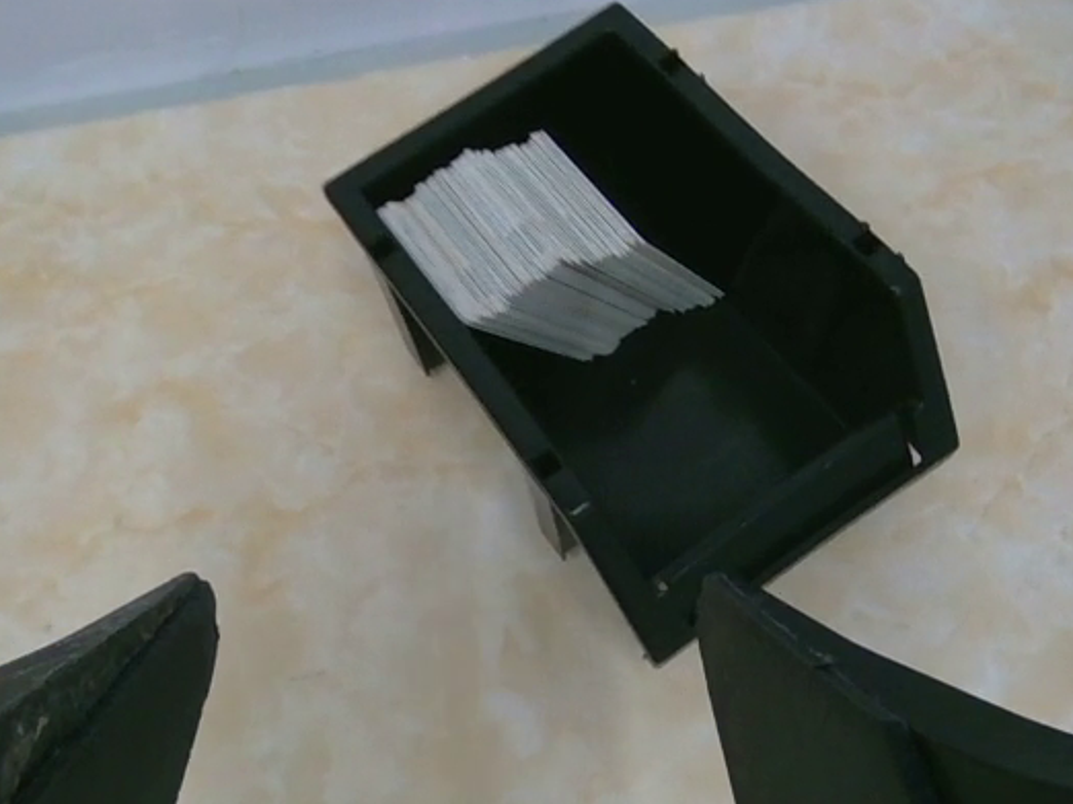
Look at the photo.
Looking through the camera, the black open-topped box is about 321 mm away.
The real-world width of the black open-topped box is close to 120 mm.
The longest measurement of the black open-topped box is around 181 mm.
